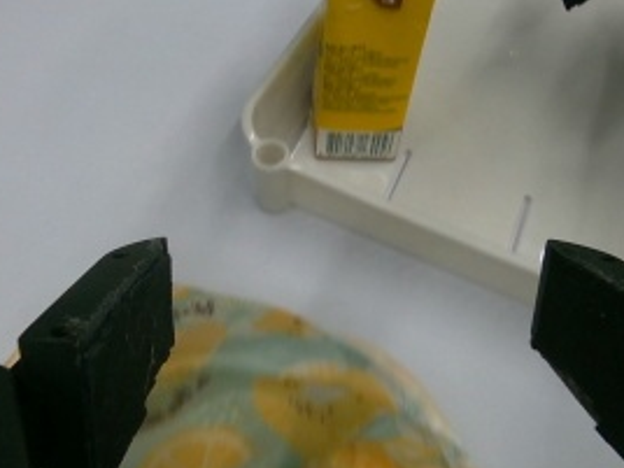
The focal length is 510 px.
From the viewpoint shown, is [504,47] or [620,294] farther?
[504,47]

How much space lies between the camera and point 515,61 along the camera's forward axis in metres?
0.300

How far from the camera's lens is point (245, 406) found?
0.145m

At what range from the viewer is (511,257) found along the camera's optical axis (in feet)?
0.646

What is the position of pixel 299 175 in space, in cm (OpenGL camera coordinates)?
(-0.6, 2.5, -21.7)

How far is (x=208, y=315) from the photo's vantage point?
0.537 ft

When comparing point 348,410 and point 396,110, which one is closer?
point 348,410

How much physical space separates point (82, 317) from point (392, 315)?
0.555ft

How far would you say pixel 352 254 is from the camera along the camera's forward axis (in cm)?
23.5

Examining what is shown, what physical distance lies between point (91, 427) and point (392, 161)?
0.216 metres

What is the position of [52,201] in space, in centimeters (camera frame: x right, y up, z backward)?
(-12.6, 1.6, -24.3)

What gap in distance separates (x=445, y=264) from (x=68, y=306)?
181mm

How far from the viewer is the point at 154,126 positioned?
0.882 feet

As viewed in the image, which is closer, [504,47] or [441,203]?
[441,203]

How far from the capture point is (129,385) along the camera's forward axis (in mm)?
78

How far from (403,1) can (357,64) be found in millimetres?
32

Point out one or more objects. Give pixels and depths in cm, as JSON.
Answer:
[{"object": "yellow drink carton", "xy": [376, 57], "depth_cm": 20.5}, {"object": "crumpled lemon-print cloth bag", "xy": [282, 424], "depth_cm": 14.7}, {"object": "white tray", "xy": [469, 238], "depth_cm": 20.1}]

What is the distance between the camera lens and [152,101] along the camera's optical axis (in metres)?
0.279
